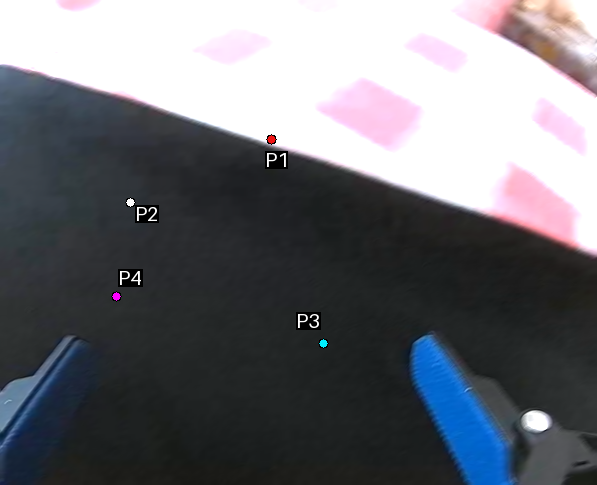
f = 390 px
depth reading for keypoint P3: 0.134 m.
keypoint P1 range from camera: 0.201 m.
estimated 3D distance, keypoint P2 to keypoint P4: 0.046 m.
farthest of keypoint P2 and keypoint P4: Keypoint P2.
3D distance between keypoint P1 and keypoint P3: 0.114 m.
